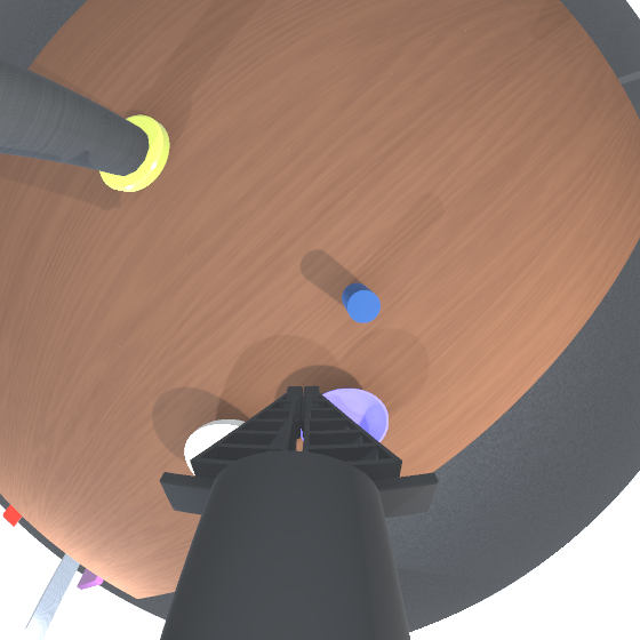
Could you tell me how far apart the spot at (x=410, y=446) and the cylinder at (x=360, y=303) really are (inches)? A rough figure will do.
Straight line: 9 in.
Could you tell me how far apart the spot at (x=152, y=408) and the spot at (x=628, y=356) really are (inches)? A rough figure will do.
Straight line: 101 in.
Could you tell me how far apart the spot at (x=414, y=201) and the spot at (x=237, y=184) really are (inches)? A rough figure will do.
Straight line: 7 in.
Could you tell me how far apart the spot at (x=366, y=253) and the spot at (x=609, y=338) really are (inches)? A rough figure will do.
Straight line: 78 in.
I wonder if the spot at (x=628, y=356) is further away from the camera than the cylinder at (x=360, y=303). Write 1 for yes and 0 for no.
1
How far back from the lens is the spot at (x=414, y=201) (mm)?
The depth is 289 mm.
